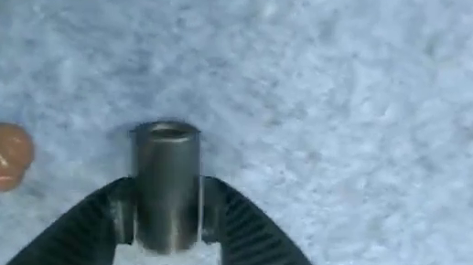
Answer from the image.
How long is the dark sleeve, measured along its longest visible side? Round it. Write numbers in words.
four centimetres
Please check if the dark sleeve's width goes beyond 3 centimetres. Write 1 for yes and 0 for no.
0
